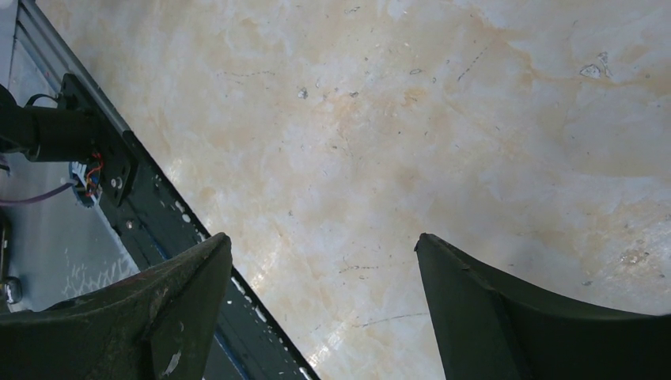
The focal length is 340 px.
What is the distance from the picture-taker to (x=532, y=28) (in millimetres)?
167

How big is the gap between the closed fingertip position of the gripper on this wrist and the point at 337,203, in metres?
0.094

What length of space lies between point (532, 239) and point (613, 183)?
0.145 ft

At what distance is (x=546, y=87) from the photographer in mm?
166

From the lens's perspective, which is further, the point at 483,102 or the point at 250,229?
the point at 250,229

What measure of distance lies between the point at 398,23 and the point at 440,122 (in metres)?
0.066

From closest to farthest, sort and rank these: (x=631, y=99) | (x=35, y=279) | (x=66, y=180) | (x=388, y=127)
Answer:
1. (x=631, y=99)
2. (x=388, y=127)
3. (x=66, y=180)
4. (x=35, y=279)

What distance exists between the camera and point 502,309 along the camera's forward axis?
7.8cm

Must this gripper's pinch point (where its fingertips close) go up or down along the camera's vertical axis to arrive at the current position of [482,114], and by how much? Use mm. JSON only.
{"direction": "up", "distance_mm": 62}

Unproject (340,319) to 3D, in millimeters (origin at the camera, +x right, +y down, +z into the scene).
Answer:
(4, 93, 251)

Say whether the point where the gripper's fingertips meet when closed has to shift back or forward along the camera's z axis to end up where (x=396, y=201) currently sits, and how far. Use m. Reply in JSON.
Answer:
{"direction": "forward", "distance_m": 0.068}

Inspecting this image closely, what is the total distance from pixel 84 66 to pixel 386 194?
0.451 metres

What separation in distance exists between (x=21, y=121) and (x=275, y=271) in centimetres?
30.6

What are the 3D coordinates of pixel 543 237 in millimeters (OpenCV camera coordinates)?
(107, 23, 174)

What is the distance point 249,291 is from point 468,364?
0.783 feet

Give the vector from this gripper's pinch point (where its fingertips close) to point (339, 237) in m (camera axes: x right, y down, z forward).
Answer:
(0.007, 0.012, 0.095)

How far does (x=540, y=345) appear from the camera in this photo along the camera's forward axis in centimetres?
6.4

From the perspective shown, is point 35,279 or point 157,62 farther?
point 35,279

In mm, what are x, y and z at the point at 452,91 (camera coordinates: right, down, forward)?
(65, -57, 191)

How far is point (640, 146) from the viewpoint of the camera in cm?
15.0

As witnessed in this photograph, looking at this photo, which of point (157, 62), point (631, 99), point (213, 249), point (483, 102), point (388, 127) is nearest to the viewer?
point (213, 249)

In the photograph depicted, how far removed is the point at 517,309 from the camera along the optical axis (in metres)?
0.072

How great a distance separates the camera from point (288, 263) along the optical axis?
0.274 metres

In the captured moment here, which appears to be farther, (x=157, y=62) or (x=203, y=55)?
(x=157, y=62)

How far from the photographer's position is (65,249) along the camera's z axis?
513 millimetres

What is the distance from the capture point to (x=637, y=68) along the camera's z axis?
148 millimetres

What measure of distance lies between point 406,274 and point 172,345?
6.09 inches
